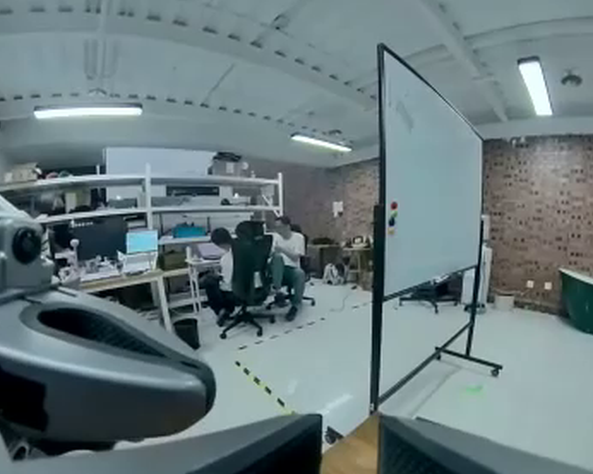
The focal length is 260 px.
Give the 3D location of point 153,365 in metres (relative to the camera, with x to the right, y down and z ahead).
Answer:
(-0.062, 0.050, 0.096)

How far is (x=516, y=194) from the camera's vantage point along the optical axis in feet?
9.382

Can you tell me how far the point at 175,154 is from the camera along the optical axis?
4905mm

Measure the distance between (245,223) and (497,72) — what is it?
324.9cm

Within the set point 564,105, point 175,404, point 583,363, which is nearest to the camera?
point 175,404

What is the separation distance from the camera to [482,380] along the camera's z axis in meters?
1.346

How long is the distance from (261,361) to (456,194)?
1933 millimetres

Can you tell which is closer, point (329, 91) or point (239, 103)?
point (329, 91)

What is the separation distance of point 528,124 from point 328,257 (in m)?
4.379

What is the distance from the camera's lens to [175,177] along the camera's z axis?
11.393ft

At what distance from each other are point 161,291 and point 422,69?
359.3cm

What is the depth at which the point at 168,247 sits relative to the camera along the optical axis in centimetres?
395.5

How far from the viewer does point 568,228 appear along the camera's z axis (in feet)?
7.418

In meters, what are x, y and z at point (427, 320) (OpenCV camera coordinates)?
(1.531, 0.965, 2.658)

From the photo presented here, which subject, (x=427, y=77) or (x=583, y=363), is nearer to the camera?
(x=583, y=363)

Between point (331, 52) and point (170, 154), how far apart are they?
3.565 m

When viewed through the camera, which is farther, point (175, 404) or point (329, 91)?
point (329, 91)

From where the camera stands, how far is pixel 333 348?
2.218m

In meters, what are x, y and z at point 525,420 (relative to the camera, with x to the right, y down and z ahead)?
(1.301, 1.031, 0.875)

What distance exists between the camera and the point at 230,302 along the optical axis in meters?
2.875

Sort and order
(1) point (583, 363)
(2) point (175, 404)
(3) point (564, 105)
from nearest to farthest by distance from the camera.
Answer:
(2) point (175, 404)
(1) point (583, 363)
(3) point (564, 105)

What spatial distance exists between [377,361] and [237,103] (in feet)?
12.932

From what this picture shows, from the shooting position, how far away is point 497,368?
1.355 metres
